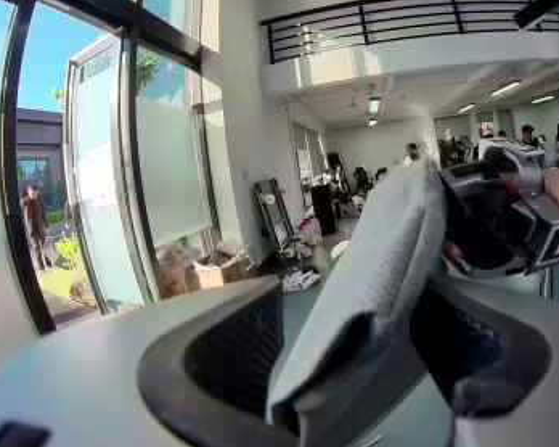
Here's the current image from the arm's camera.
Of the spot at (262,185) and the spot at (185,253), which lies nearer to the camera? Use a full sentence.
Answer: Between the spot at (262,185) and the spot at (185,253), the one that comes first in depth is the spot at (185,253).
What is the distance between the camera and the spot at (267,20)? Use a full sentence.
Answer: The spot at (267,20) sits 10.0 feet from the camera.
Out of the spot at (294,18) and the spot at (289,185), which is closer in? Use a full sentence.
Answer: Comparing the spot at (294,18) and the spot at (289,185), the smaller distance from the camera belongs to the spot at (294,18).
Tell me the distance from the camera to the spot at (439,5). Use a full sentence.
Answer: The z-distance from the camera to the spot at (439,5) is 6.6 feet.
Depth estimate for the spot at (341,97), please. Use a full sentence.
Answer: In this image, the depth of the spot at (341,97) is roughly 13.9 feet.
